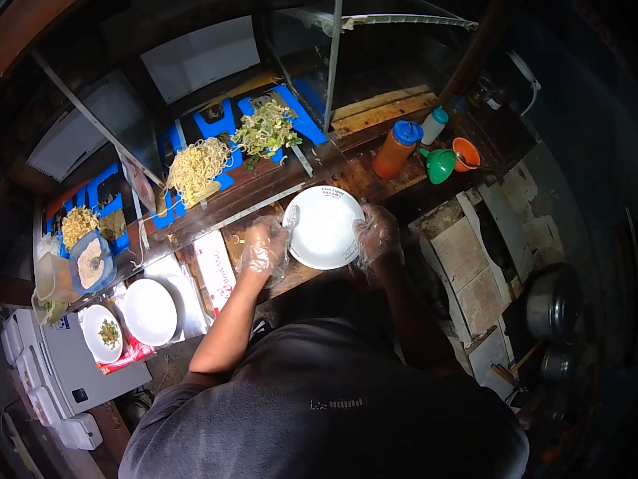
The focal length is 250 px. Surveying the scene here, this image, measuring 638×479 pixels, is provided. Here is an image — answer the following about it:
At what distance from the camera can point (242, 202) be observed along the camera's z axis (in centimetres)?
45.5

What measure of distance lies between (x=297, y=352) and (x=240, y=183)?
13.02 inches

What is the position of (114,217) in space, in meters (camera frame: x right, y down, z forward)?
(-0.464, -0.049, 0.416)

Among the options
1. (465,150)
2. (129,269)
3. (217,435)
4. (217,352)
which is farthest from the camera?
(465,150)

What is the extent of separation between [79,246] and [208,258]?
32.5 centimetres

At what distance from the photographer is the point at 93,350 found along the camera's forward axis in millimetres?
421

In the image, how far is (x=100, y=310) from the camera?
45.1cm

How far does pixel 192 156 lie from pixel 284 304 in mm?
1111

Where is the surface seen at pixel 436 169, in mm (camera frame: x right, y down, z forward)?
(343, -198, 633)

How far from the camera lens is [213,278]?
1.726ft

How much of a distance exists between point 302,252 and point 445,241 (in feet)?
2.39

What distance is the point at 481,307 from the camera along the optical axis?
87.3 cm

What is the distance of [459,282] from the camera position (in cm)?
89.6

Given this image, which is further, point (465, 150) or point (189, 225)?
point (465, 150)

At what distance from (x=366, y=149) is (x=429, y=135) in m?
0.22

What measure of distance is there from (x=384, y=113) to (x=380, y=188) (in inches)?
7.75

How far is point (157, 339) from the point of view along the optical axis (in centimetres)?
43.9

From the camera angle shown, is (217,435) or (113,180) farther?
(113,180)

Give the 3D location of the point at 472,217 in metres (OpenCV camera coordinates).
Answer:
(0.714, -0.096, 0.978)

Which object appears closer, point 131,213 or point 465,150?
point 131,213

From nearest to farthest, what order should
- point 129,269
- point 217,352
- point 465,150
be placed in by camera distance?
point 217,352 → point 129,269 → point 465,150

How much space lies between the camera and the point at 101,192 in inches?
16.79

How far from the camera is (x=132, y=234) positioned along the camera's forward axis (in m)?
0.41
